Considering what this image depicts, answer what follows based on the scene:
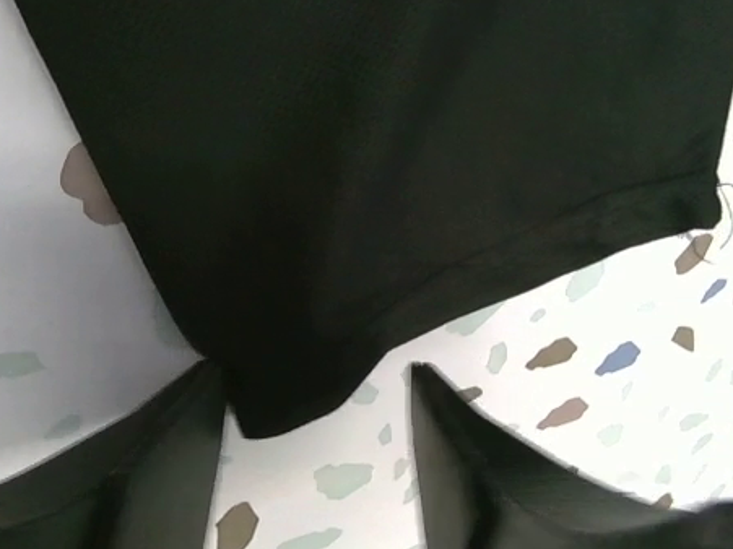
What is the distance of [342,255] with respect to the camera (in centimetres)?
14.8

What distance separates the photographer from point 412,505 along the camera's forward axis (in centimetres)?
20.9

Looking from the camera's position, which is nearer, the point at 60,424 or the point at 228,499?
the point at 60,424

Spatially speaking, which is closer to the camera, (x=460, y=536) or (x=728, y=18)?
(x=460, y=536)

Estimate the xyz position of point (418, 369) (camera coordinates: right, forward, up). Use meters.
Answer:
(0.011, 0.137, -0.020)

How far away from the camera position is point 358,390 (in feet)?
0.57

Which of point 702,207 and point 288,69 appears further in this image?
point 702,207

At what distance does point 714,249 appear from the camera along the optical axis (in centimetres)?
21.0

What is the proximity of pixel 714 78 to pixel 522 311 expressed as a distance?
3.20 inches

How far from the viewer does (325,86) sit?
0.416 ft

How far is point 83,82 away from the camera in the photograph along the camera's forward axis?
0.354 ft

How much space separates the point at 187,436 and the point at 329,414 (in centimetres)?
7.0

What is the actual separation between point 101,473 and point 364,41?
0.09 m

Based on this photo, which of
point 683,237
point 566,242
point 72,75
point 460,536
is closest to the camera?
point 460,536

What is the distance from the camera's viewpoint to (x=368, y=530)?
205mm

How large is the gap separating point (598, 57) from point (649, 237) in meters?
0.06

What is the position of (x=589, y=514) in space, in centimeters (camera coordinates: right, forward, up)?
(2.3, 6.5, -2.4)

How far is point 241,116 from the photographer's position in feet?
0.40

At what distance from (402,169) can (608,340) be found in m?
0.11

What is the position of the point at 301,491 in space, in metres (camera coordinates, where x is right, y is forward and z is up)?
(-0.019, 0.183, -0.063)

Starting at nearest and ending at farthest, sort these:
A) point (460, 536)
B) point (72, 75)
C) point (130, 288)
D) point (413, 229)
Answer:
point (460, 536) < point (72, 75) < point (130, 288) < point (413, 229)

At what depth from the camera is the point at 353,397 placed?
17.3 centimetres

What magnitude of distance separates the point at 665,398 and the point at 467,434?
177 mm
